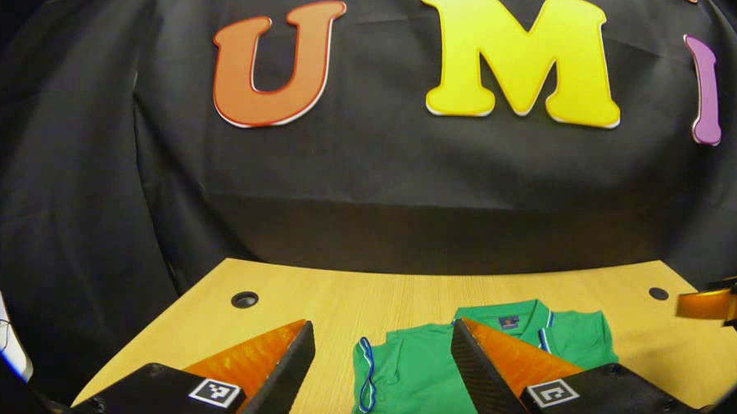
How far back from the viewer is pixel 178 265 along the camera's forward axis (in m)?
0.517

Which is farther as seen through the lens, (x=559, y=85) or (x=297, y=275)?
(x=297, y=275)

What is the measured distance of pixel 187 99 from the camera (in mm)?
369

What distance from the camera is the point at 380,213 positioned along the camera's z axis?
0.407 meters

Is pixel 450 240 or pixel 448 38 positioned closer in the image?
pixel 448 38

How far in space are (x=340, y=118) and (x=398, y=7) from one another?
22.5 cm

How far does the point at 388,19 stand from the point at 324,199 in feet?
1.111

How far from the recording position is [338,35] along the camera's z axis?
0.314 meters

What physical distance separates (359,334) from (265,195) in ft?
0.958

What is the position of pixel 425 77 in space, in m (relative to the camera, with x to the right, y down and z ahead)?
(0.080, -0.209, 0.325)

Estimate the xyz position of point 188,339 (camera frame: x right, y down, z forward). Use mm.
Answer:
(-279, 238, 283)

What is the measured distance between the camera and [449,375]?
0.847ft

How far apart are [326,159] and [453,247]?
26.2 centimetres

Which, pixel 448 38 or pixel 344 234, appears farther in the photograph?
pixel 344 234

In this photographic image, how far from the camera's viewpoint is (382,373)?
0.883 ft

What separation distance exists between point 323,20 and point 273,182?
1.024 ft

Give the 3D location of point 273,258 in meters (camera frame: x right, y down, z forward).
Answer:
(-0.188, 0.116, 0.484)

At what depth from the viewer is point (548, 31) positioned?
245mm

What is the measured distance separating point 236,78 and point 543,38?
51.0 centimetres

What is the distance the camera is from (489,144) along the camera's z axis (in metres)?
0.342

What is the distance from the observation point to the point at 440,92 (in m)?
0.327
